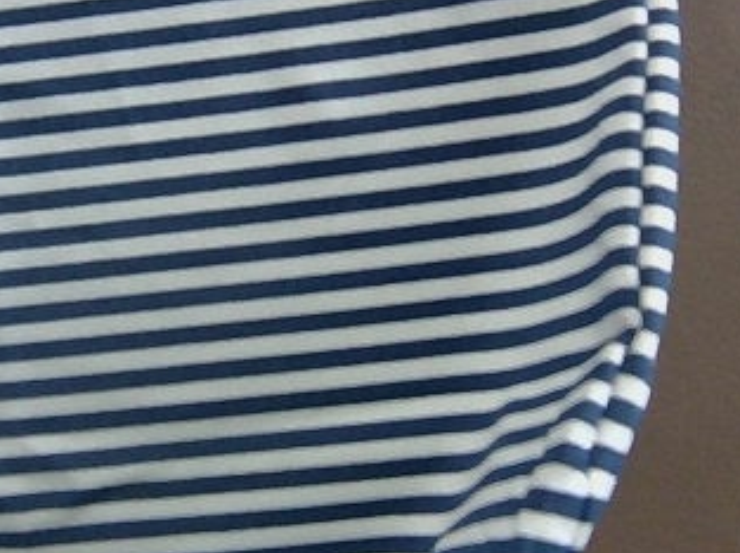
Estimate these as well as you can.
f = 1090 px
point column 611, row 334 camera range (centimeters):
17.5
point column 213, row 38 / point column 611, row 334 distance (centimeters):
8.4
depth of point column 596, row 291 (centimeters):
17.7
